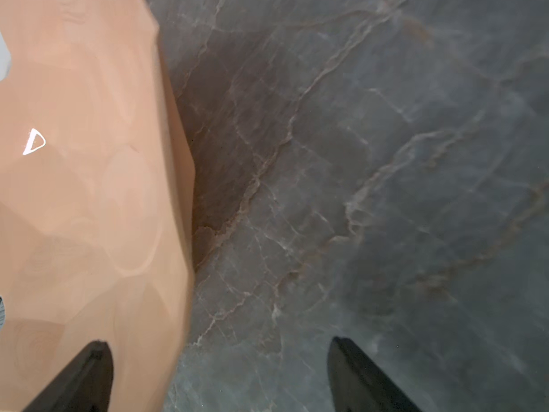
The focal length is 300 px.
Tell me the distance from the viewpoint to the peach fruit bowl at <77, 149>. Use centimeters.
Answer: 19.2 centimeters.
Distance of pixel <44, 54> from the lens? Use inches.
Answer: 6.2 inches.
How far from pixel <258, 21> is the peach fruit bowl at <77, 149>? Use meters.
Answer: 0.153 meters.
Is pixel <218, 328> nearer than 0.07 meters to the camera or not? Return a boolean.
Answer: False
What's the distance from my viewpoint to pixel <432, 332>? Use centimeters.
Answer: 10.4 centimeters.
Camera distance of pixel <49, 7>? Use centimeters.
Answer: 13.7 centimeters.
